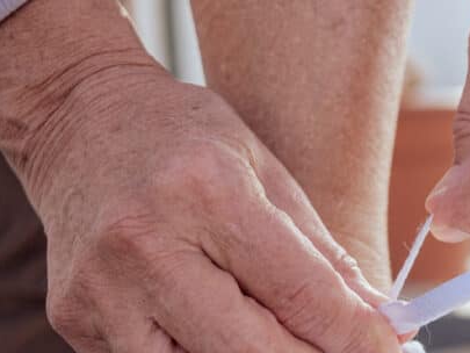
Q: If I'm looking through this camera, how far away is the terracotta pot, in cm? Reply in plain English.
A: The range from the camera to the terracotta pot is 141.3 cm.
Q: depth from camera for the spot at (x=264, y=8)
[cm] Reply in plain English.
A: The distance from the camera to the spot at (x=264, y=8) is 67.6 cm.
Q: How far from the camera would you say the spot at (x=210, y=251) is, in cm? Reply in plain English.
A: The distance between the camera and the spot at (x=210, y=251) comes out to 59.8 cm.
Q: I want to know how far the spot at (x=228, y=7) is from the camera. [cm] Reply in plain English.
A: In this image, the depth of the spot at (x=228, y=7) is roughly 68.3 cm.
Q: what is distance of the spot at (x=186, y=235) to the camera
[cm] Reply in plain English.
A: The spot at (x=186, y=235) sits 59.4 cm from the camera.
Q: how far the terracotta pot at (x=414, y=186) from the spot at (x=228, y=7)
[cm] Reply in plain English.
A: The direct distance between the terracotta pot at (x=414, y=186) and the spot at (x=228, y=7) works out to 73.2 cm.
